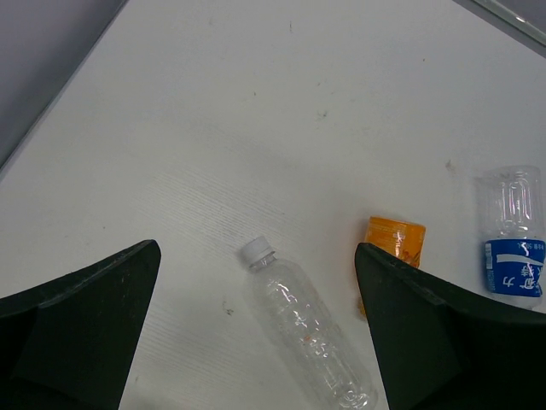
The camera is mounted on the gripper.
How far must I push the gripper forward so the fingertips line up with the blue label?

Roughly 12.4 cm.

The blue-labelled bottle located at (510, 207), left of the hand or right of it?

Right.

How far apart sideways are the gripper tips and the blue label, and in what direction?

29.9 cm to the right.

